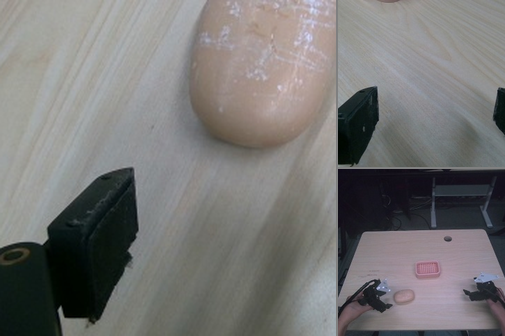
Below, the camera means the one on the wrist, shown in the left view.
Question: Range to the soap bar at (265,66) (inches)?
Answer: around 4in

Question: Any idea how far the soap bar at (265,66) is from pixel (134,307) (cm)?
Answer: around 12cm

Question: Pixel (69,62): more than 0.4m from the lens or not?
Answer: nope

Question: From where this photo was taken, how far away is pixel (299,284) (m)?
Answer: around 0.12m

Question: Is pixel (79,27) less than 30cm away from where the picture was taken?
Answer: yep

